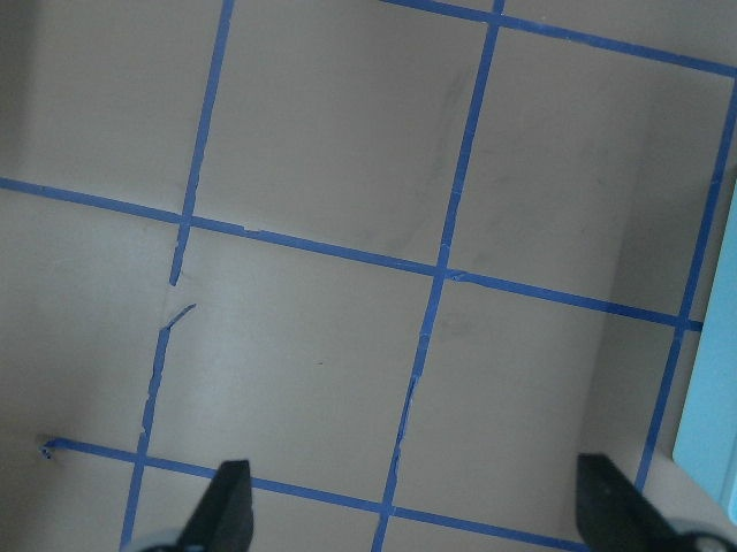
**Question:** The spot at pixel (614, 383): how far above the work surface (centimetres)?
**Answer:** 0.0 centimetres

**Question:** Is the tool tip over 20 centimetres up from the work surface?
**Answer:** Yes

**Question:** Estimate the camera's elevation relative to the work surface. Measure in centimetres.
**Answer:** 51.0 centimetres

